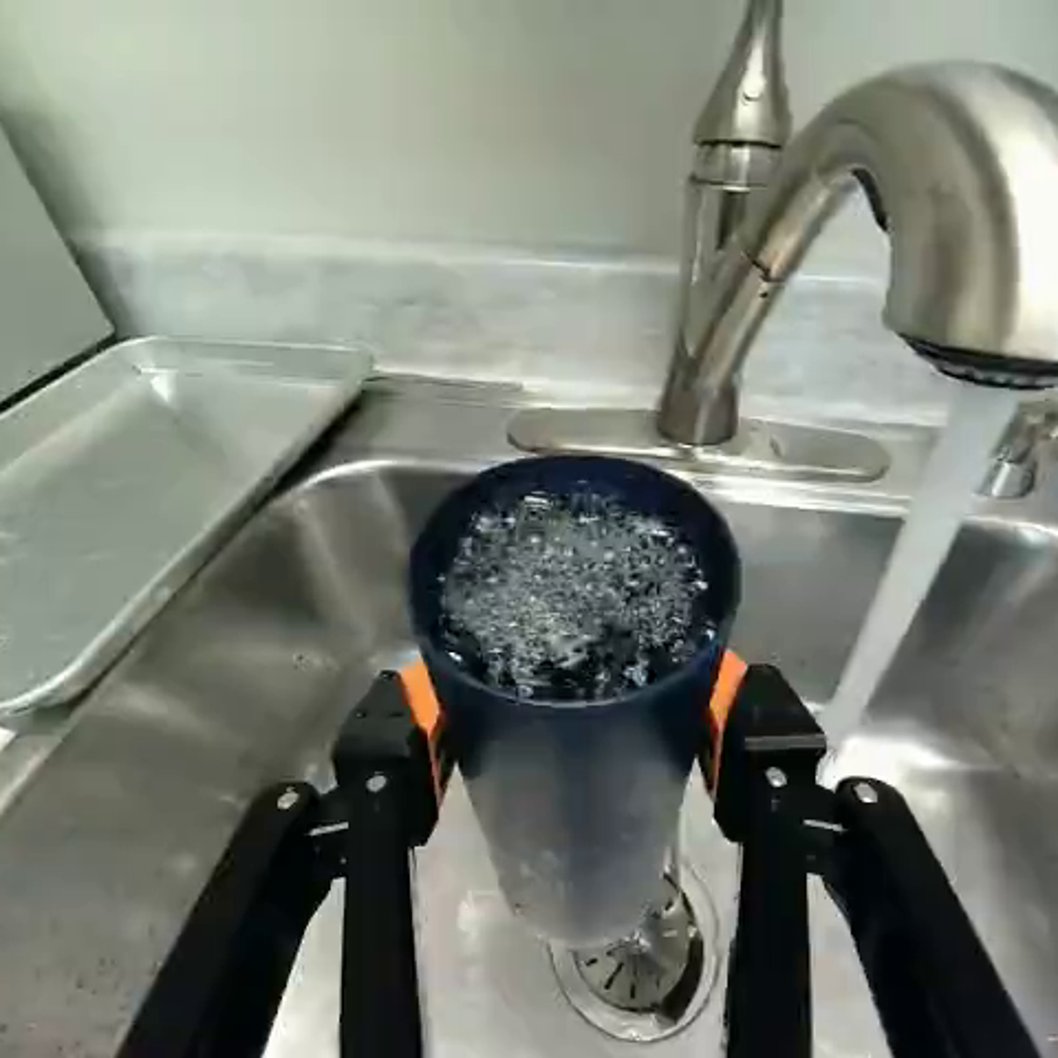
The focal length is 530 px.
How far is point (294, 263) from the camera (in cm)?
41.2
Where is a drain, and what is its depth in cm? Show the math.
Position in the image: (642, 986)
Opposite edges: (578, 1012), (714, 927)
Size in pixels = sqrt((714 - 578)**2 + (1012 - 927)**2) = 160 px
Actual size ~ 10.3 cm
Depth = focal length * actual size / size in pixels = 530 * 10.3 / 160 = 34.1 cm
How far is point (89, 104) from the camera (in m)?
0.38
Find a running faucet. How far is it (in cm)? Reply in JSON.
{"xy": [1028, 276], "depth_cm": 9.8}
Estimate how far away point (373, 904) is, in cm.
9.7
